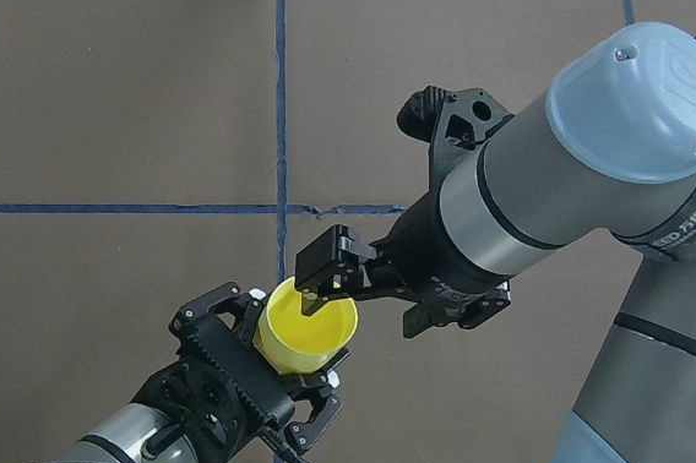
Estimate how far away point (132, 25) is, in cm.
98.0
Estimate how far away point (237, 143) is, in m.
0.927
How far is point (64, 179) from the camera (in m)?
0.904
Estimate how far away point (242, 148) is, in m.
0.926
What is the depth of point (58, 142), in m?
0.923
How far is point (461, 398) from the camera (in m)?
0.826
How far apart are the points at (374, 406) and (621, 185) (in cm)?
44.5
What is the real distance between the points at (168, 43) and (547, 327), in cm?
52.2
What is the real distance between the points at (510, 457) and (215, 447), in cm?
35.9
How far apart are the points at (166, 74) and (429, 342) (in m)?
0.419
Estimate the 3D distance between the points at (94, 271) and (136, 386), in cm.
13.0
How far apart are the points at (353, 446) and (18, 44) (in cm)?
58.7
